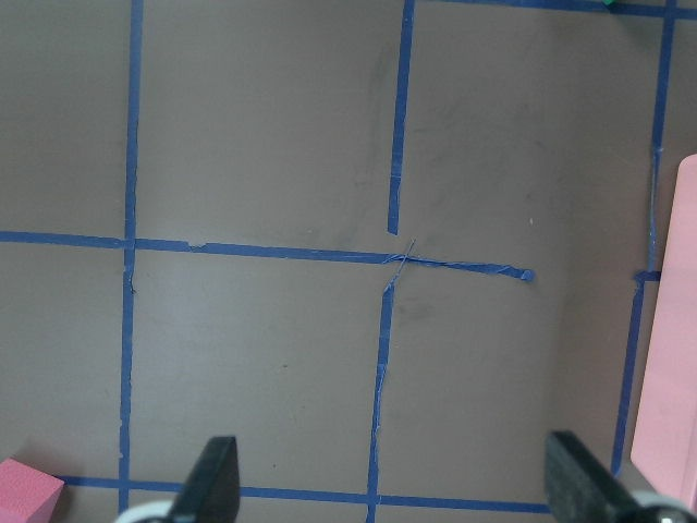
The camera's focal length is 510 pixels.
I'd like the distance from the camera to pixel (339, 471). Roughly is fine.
About 19 inches
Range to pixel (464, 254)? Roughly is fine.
About 18 inches
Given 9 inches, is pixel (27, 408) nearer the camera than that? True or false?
False
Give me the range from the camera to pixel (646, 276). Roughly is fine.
About 19 inches
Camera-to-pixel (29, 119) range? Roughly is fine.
About 18 inches
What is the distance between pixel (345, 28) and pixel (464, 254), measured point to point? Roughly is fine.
About 9 inches
